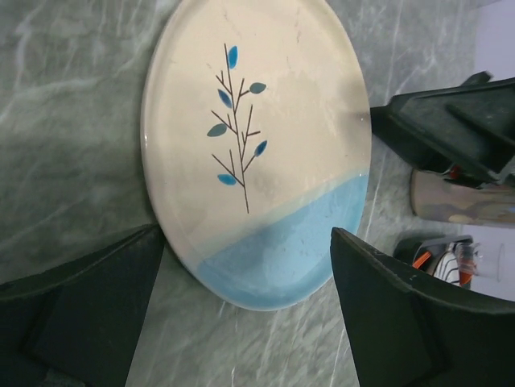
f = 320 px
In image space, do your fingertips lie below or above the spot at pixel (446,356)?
above
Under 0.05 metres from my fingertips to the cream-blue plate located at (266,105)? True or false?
false
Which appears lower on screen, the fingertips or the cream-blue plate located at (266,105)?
the fingertips
